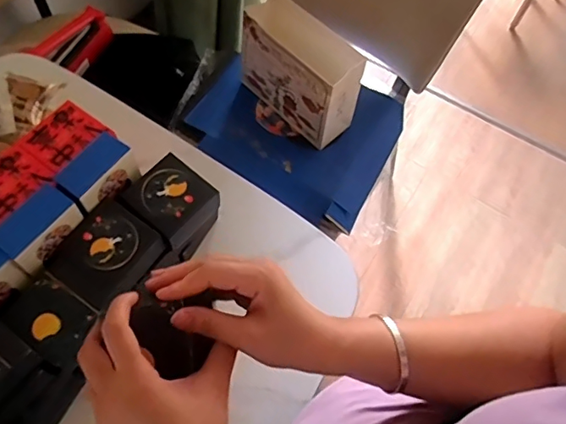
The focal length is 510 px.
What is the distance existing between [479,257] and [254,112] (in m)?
0.80

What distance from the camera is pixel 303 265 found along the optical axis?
750 millimetres

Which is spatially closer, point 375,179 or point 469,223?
point 375,179

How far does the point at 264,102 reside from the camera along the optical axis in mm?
1158

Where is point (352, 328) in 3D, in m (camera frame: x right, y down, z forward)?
(0.054, 0.091, 0.417)

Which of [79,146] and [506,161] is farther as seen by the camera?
[506,161]

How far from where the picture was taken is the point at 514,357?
41.3cm

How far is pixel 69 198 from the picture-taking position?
566 millimetres

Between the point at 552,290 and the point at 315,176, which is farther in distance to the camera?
the point at 552,290

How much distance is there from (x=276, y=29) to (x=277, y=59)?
0.07 metres

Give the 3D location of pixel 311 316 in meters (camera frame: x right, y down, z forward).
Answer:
(0.021, 0.079, 0.404)

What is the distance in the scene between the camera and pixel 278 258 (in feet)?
2.48

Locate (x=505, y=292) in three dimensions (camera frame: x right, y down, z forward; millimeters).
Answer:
(609, 217, 1468)

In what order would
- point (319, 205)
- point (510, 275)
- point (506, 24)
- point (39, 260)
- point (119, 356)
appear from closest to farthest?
point (119, 356), point (39, 260), point (319, 205), point (510, 275), point (506, 24)

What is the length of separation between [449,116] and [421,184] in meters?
0.26

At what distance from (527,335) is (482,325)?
0.03m

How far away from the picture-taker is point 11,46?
1.21 meters

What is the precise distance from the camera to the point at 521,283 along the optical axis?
1.49 metres

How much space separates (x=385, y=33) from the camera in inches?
43.51

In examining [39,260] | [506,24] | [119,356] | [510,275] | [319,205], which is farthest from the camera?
[506,24]

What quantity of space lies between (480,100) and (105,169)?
5.649ft

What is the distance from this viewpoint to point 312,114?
3.410 feet

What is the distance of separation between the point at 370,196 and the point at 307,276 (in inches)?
17.30
